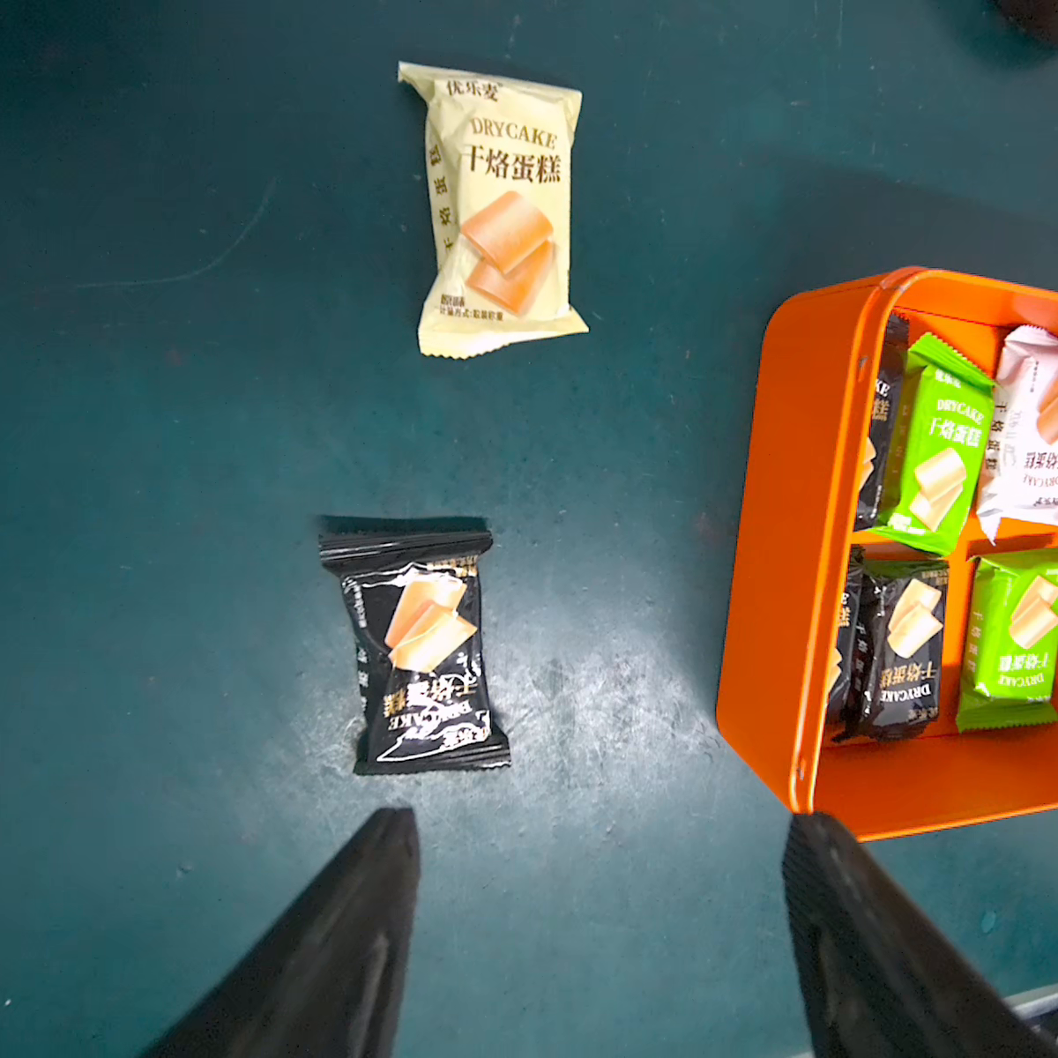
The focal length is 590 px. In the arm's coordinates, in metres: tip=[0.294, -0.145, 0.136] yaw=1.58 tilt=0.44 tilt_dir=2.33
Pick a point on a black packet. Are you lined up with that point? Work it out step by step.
Black packet: pixel (421, 650)
Where the gripper would land: (492, 606)
Offset right in the picture ~ -0.025 m
Offset up in the picture ~ -0.006 m
Picture right, in the arm's axes = (cos(yaw), sin(yaw)) = (cos(1.58), sin(1.58)) = (-0.009, 1.000)
Picture up, in the arm's axes = (-sin(yaw), cos(yaw)) = (-1.000, -0.009)
Move = offset right * picture right + offset up * picture up = -0.025 * (-0.009, 1.000) + (-0.006) * (-1.000, -0.009) = (0.006, -0.025) m
Goal = tip + move = (0.294, -0.145) + (0.006, -0.025) = (0.300, -0.170) m
Distance to move = sqrt(0.006**2 + (-0.025)**2) = 0.026 m
Lined up (within 0.02 m)? 0.026 >= 0.02, so no
